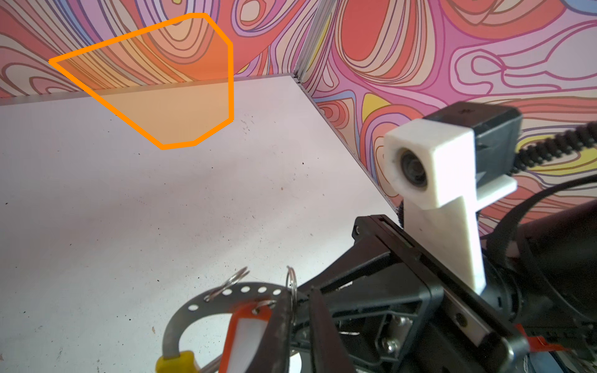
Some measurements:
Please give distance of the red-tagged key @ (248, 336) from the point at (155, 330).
About 14 inches.
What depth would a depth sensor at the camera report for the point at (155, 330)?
It's roughly 13 inches from the lens.
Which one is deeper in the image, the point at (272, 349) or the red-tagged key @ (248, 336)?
The red-tagged key @ (248, 336) is farther.
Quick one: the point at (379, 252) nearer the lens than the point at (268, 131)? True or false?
true
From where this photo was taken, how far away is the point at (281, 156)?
Maybe 24 inches.
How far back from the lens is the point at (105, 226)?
About 15 inches from the camera.
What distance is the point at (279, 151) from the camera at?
24 inches from the camera.
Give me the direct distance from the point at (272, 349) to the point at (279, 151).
Somewhere around 23 inches.
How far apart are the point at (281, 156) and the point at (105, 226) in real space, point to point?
That's roughly 16 inches.
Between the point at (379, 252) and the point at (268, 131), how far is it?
About 22 inches, straight-line.
